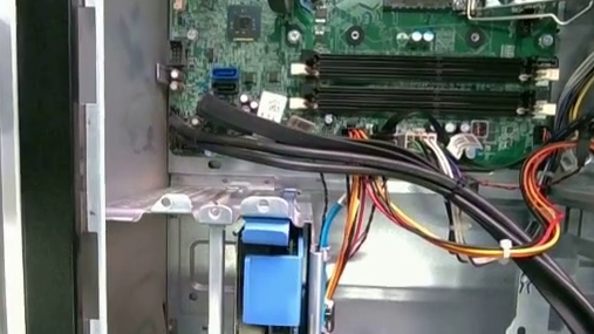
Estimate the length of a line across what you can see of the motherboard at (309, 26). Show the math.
True size ≈ 24.6 cm
Edge pixels: (171, 18), (556, 41)
Size in the image = √((556 - 171)² + (41 - 18)²) = 386 px
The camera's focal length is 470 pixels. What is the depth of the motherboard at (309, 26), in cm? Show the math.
Distance = focal length × true size / size in the image = 470 × 24.6 / 386 = 30.0 cm
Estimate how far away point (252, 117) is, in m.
0.238
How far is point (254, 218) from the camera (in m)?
0.172
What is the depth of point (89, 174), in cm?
16.1
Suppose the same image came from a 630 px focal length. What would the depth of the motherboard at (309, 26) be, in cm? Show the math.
Distance = focal length × true size / size in the image = 630 × 24.6 / 386 = 40.2 cm
